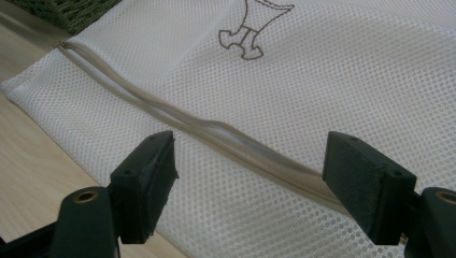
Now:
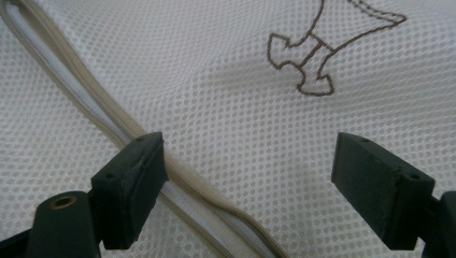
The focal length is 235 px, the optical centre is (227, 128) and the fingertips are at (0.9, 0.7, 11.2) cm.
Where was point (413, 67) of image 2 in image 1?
[303, 30]
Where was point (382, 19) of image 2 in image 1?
[282, 9]
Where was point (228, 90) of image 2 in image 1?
[201, 67]
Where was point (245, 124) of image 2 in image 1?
[214, 83]
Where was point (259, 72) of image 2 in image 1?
[217, 53]
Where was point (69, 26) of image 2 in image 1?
[102, 51]
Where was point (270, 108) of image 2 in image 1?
[228, 71]
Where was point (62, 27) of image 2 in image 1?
[99, 53]
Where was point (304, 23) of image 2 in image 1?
[238, 20]
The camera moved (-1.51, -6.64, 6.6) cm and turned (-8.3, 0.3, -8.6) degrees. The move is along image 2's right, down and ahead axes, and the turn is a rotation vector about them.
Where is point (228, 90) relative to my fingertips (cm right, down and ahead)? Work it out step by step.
Same point in image 1: (201, 67)
Lens distortion: small
Corrected for the turn = (201, 67) rotated by (8.3, -0.3, 8.6) degrees = (211, 25)
Shift in y = 25 - 90 = -65 px
Pixels from centre = 25 - 128 = -103 px
Depth = (focal length * move down - pixels from centre * move ahead) / shift = (235 * (-6.64) - (-103) * 6.6) / (-65) = (-1560.4 - (-679.8)) / (-65) = -880.6 / (-65) = 13.5 cm
Right of the camera = (x - centre x) * depth / focal length = (228 - 227) * 13.5 / 235 = 0.1 cm
Down from the camera = (y - centre y) * depth / focal length = (90 - 128) * 13.5 / 235 = -2.2 cm
From the fingertips = (right, down, depth) - fingertips = (0.1, -2.2, 13.5) - (0.9, 0.7, 11.2) = (-0.8, -2.9, 2.3) cm
Between the fingers? no
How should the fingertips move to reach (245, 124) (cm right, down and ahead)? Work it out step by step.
Same point in image 1: (214, 83)
Lens distortion: small
Corrected for the turn = (214, 83) rotated by (8.3, -0.3, 8.6) degrees = (222, 45)
Shift in y = 45 - 124 = -79 px
Pixels from centre = 45 - 128 = -83 px
Depth = (focal length * move down - pixels from centre * move ahead) / shift = (235 * (-6.64) - (-83) * 6.6) / (-79) = (-1560.4 - (-547.8)) / (-79) = -1012.6 / (-79) = 12.8 cm
Right of the camera = (x - centre x) * depth / focal length = (245 - 227) * 12.8 / 235 = 1.0 cm
Down from the camera = (y - centre y) * depth / focal length = (124 - 128) * 12.8 / 235 = -0.2 cm
From the fingertips = (right, down, depth) - fingertips = (1.0, -0.2, 12.8) - (0.9, 0.7, 11.2) = (0.1, -0.9, 1.6) cm
Between the fingers? no
